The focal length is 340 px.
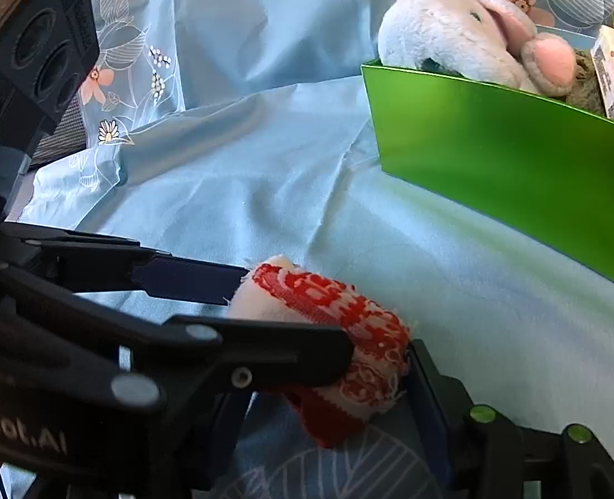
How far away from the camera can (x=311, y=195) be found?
0.21 metres

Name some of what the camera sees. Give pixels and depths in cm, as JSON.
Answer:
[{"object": "blue plush elephant", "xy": [465, 42], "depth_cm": 10.9}, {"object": "light blue printed sheet", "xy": [247, 37], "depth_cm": 34.8}, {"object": "green box", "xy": [582, 210], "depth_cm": 10.7}]

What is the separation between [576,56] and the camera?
0.371ft

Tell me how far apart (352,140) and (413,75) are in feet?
0.38

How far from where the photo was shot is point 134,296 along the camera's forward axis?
0.20 metres

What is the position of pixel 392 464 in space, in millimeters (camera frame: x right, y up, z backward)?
(26, -67, -90)

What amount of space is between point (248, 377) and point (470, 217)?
0.14 meters

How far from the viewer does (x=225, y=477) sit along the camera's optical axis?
99 mm

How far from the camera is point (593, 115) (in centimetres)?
8.1

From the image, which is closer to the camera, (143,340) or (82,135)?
(143,340)

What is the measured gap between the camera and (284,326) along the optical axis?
0.08 meters

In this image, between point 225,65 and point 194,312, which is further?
point 225,65

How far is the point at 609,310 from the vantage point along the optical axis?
9.9 cm

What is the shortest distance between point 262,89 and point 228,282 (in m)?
0.31

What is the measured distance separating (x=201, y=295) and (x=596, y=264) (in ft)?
0.58

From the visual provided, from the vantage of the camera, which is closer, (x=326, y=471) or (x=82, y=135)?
(x=326, y=471)

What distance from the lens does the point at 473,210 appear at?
0.16 m

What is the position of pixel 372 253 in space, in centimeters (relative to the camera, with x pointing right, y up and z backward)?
(3.1, -0.2, -16.2)
